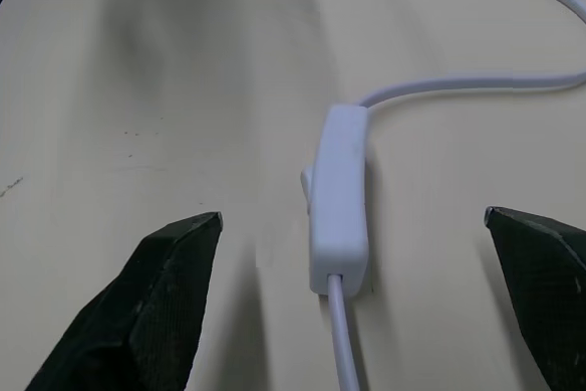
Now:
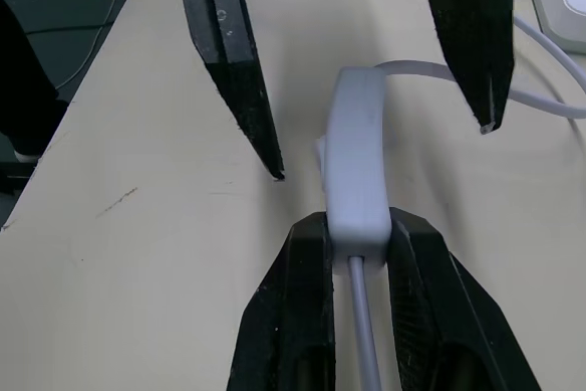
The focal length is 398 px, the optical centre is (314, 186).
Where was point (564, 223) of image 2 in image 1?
[544, 142]
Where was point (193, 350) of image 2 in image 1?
hidden
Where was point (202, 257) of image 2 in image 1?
[113, 244]
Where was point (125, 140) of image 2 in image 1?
[23, 127]
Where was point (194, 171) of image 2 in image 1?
[102, 148]
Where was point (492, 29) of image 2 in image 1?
moved
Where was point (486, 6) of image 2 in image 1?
moved
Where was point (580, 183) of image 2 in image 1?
[557, 95]
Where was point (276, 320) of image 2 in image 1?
on the gripper
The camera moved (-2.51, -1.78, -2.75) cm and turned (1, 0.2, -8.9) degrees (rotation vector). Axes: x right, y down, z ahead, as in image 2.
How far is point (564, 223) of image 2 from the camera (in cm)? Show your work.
In image 1: (544, 142)
Lens distortion: small
With the camera's turn undone = (544, 142) rotated by (-1, -0.2, 8.9) degrees = (545, 185)
Parallax in y = 185 - 223 = -38 px
Pixels from centre = 185 - 186 = -1 px
Depth = (focal length * move down - pixels from centre * move ahead) / parallax = (398 * (-1.78) - (-1) * (-2.75)) / (-38) = (-708.44 - 2.75) / (-38) = -711.19 / (-38) = 18.7 cm
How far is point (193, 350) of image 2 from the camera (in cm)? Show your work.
In image 1: hidden, so can't triangulate
Estimated depth ~ 13.9 cm
